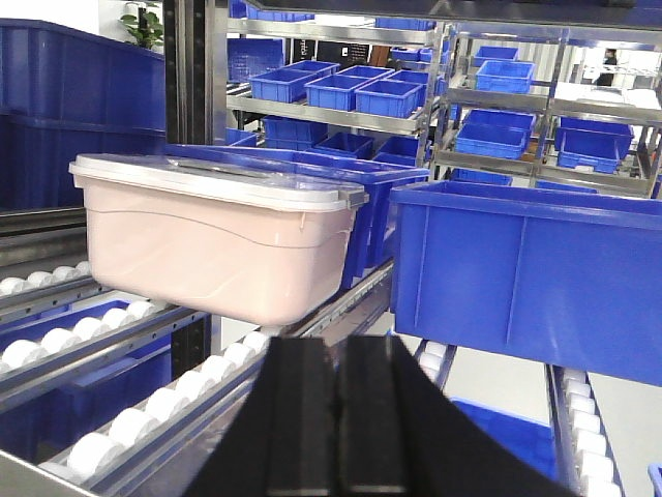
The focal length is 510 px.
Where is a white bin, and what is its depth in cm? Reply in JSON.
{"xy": [212, 243], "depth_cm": 52.9}
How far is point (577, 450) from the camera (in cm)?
42.0
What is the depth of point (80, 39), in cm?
84.6
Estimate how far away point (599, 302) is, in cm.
51.5
